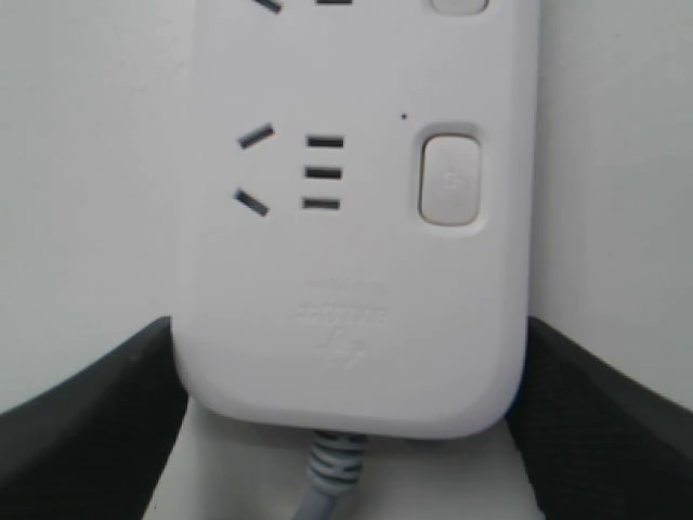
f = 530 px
What's the difference between how far the point at <26, 209> is and how far the point at <302, 81> is from the camera?
=> The camera's distance to the point at <26, 209> is greater than its distance to the point at <302, 81> by 0.032 metres.
What's the difference between how far the point at <609, 288> is and how far the point at <144, 420> is from the camera?
=> The camera's distance to the point at <609, 288> is greater than its distance to the point at <144, 420> by 0.025 metres.
camera to the point at <113, 365> distance pls
=> From the lens, the point at <113, 365> is about 0.093 metres away.
Distance of the point at <378, 154> from the lens?
=> Seen from the camera, the point at <378, 154> lies at a depth of 0.104 metres.
For the log: distance between the point at <26, 209> and the point at <302, 81>?
=> The distance of the point at <26, 209> from the point at <302, 81> is about 0.084 metres.
